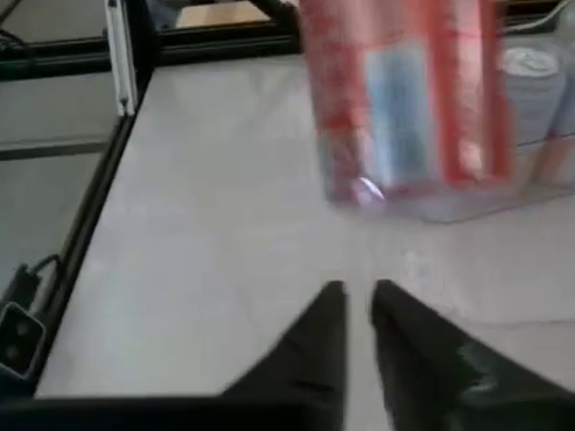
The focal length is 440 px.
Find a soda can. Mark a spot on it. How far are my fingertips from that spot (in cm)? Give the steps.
Where the fingertips would meet: at (362, 306), depth ≈ 10.9 cm
Soda can: at (534, 75), depth ≈ 32.0 cm
Forward = object depth - fingertip depth = 32.0 - 10.9 = 21.1 cm
Right of the fingertips ≈ 14.7 cm
Down from the fingertips ≈ -13.3 cm
Straight-line distance = √(forward² + right² + down²) = √(21.1² + 14.7² + (-13.3)²) = 29.0 cm
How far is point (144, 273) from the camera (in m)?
0.391
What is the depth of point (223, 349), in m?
0.338
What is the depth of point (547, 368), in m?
0.311
